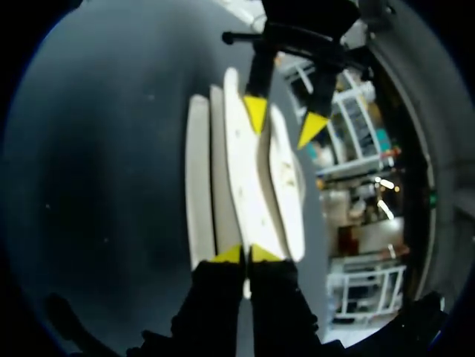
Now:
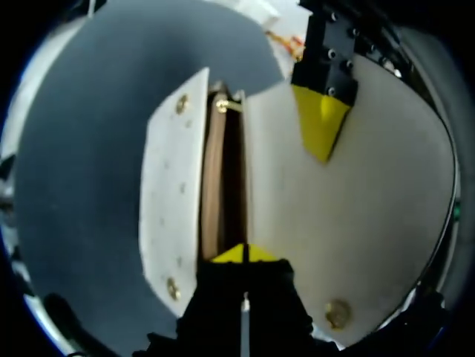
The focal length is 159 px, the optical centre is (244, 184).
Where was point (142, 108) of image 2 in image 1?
[191, 83]
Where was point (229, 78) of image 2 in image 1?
hidden
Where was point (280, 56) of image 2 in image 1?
hidden
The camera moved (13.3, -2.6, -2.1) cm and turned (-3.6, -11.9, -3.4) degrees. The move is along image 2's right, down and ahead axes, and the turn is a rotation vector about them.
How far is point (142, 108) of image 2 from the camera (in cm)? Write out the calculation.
Match in image 1: (191, 83)
Lens distortion: too large to triangulate
Depth by eye ≈ 18.6 cm
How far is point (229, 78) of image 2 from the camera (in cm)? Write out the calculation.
Match in image 1: hidden, so can't triangulate
Depth by eye ≈ 30.2 cm
